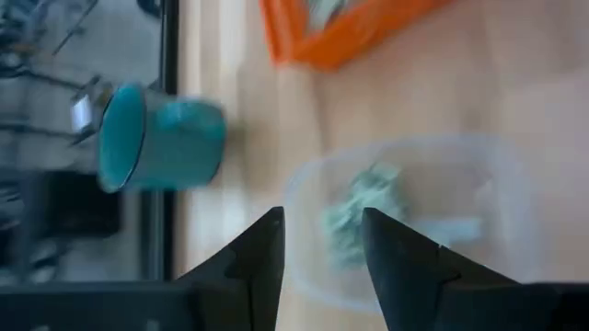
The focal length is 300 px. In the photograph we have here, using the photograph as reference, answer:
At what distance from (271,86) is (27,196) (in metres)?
2.541

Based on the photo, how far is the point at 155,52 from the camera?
0.462 meters

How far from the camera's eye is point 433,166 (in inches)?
7.94

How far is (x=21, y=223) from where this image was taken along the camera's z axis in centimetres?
205.3

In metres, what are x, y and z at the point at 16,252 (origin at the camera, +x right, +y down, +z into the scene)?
(-1.988, 0.594, 2.090)

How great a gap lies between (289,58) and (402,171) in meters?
0.117

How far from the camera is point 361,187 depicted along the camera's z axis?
0.661 ft

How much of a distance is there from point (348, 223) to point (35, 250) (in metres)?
2.715

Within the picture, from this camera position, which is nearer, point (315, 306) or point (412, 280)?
point (412, 280)

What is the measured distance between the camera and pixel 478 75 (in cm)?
19.1

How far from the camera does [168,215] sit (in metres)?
0.383

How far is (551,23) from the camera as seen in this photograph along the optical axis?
171 mm

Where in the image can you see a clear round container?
[404, 211]

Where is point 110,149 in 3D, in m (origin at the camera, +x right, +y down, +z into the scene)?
(-0.202, -0.021, 0.321)

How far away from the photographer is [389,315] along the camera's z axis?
82 millimetres

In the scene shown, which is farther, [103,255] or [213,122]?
[103,255]

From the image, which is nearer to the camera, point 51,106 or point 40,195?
point 40,195

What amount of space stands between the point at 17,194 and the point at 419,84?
2965 mm
